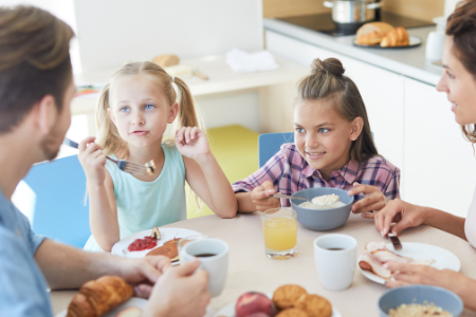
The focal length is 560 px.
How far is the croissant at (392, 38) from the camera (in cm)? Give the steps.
Edge pixels: (380, 42), (409, 40)
True size: about 12.8 cm
Size in pixels = sqrt((409 - 380)^2 + (42 - 40)^2) = 29 px
Depth = focal length * true size / size in pixels = 560 * 12.8 / 29 = 247.2 cm
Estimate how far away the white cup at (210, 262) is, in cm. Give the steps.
Edge pixels: (212, 238), (212, 297)
True size: about 9.2 cm
Size in pixels = 297 - 238 = 59 px
Depth = focal length * true size / size in pixels = 560 * 9.2 / 59 = 87.3 cm
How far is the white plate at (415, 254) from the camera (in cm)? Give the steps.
Edge pixels: (361, 272), (456, 256)
True size: about 18.2 cm
Size in pixels = sqrt((456 - 361)^2 + (272 - 256)^2) = 96 px
Depth = focal length * true size / size in pixels = 560 * 18.2 / 96 = 106.2 cm
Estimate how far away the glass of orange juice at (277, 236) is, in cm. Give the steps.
Edge pixels: (279, 207), (279, 259)
True size: about 9.7 cm
Size in pixels = 259 - 207 = 52 px
Depth = focal length * true size / size in pixels = 560 * 9.7 / 52 = 104.5 cm
